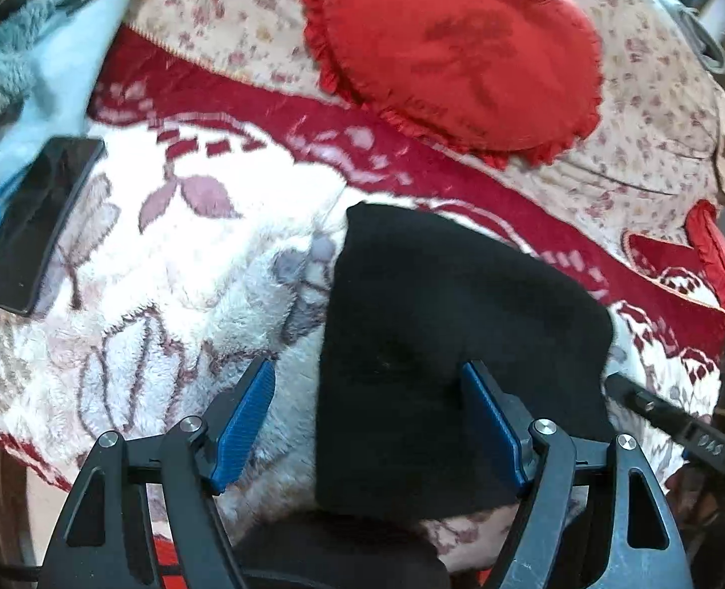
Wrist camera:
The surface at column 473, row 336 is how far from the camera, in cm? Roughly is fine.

15 cm

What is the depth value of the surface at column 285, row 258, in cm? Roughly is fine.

17 cm

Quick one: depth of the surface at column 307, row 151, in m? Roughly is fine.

0.22 m

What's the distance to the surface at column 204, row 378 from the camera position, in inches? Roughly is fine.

6 in

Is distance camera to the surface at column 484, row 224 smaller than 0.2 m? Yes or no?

No

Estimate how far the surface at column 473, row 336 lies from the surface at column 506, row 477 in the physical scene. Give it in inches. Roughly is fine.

3 in

